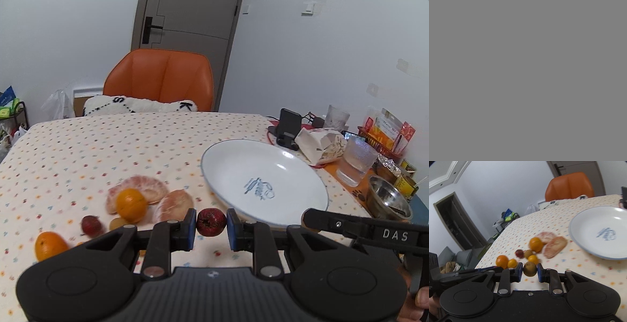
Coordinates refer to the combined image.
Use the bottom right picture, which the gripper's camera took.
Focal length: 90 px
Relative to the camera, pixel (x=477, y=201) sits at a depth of 1.972 m.
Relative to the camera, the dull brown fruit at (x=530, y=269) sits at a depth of 0.120 m.
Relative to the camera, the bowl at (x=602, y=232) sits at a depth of 0.179 m.
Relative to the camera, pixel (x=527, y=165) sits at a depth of 1.213 m.
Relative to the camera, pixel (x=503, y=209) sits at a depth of 1.975 m.
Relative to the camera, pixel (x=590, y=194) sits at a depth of 0.481 m.
